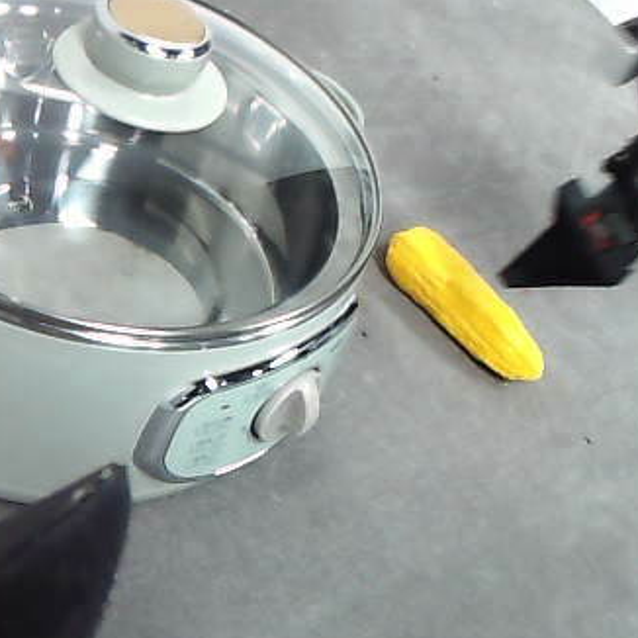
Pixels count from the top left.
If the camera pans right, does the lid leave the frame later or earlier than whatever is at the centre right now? earlier
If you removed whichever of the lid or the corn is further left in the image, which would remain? the corn
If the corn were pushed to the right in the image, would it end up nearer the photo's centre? no
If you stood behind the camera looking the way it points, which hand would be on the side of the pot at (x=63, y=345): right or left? left
